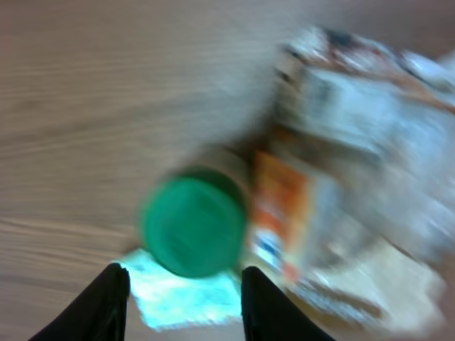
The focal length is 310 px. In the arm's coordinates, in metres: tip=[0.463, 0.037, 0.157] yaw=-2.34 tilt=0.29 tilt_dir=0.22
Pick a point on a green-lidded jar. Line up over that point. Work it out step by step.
Green-lidded jar: at (195, 209)
Going straight down, the gripper lands at: (228, 191)
Offset right in the image ≈ -0.018 m
Offset up in the image ≈ -0.010 m
Image right, in the arm's axes = (cos(yaw), sin(yaw)) = (cos(-2.34), sin(-2.34)) = (-0.696, -0.718)
Image up, in the arm's axes = (-sin(yaw), cos(yaw)) = (0.718, -0.696)
Move = offset right · image right + offset up · image up = -0.018 · (-0.696, -0.718) + (-0.010) · (0.718, -0.696) = (0.005, 0.020) m
Goal = tip + move = (0.463, 0.037) + (0.005, 0.020) = (0.468, 0.057) m
Distance to move = √(0.005² + 0.020²) = 0.021 m
Lined up to begin with (within 0.02 m)? 0.021 ≥ 0.02, so no
